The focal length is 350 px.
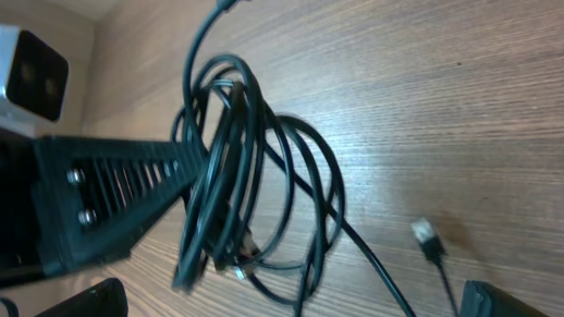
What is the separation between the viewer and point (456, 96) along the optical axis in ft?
0.837

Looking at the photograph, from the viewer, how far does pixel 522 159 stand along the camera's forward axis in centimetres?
21.9

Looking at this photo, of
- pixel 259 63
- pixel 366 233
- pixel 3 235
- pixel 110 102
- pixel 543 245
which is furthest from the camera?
pixel 110 102

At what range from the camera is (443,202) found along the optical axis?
250mm

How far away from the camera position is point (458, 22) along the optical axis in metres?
0.263

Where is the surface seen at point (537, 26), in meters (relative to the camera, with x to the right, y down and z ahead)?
(0.169, -0.087, 0.225)

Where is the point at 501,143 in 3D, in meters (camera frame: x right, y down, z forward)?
(0.148, -0.010, 0.230)

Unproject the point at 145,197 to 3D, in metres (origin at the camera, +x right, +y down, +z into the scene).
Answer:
(-0.066, 0.019, 0.174)

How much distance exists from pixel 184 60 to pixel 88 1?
1.497 feet

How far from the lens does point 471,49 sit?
25.3 centimetres

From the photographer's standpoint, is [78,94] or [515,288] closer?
[515,288]

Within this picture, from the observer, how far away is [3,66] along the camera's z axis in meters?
0.180

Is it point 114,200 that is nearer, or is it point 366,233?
point 114,200

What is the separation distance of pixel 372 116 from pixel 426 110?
47mm

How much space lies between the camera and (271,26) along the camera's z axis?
0.420 m

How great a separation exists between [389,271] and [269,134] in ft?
0.641

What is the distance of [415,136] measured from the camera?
0.274m

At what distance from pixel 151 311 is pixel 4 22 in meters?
0.729

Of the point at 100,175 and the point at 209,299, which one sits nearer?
the point at 100,175

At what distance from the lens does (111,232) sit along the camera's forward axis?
0.540 feet

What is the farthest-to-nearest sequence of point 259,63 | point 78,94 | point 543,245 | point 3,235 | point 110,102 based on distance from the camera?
point 78,94
point 110,102
point 259,63
point 543,245
point 3,235

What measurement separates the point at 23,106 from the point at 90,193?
0.212 feet

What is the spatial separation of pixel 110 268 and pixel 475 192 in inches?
24.67
